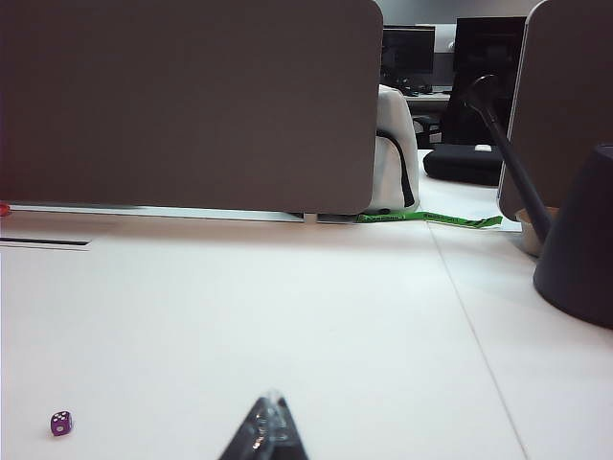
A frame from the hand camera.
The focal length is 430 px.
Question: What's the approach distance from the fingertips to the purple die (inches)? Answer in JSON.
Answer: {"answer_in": 5.1}

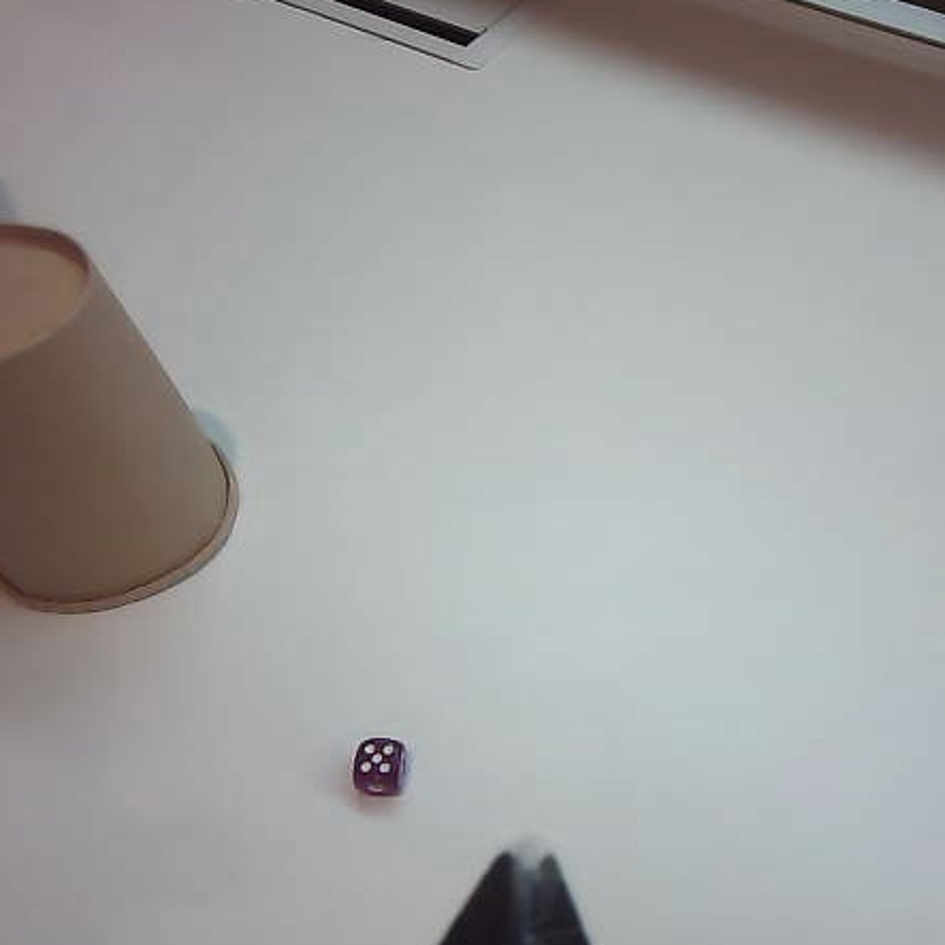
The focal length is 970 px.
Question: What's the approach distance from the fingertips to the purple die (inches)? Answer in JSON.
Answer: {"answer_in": 4.6}

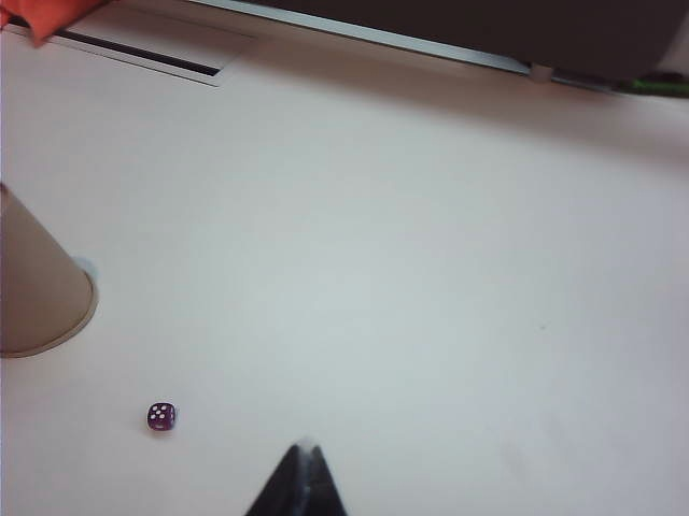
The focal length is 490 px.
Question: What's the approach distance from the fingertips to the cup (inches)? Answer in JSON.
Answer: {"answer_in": 6.7}

